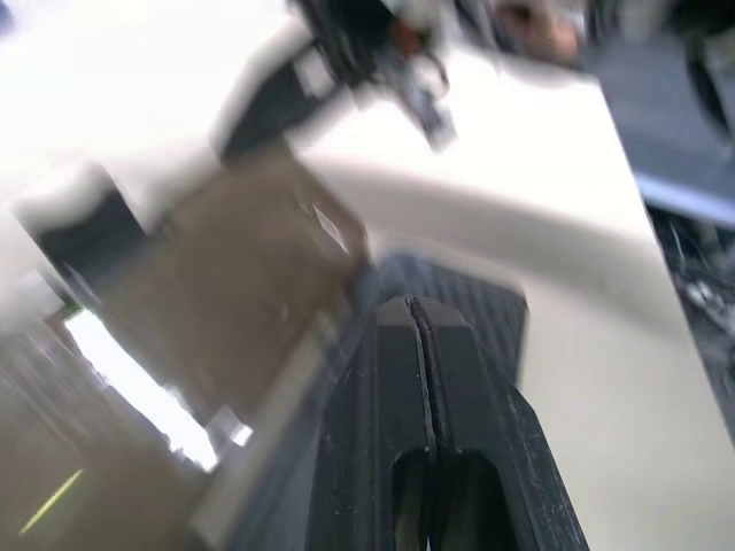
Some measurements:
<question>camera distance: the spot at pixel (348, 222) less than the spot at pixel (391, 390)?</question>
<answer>no</answer>
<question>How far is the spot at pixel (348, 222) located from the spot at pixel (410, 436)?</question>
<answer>approx 19.9 cm</answer>
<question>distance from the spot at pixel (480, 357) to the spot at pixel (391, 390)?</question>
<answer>My estimate is 1.6 cm.</answer>
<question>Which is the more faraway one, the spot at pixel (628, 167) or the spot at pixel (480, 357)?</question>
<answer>It's the spot at pixel (628, 167).</answer>
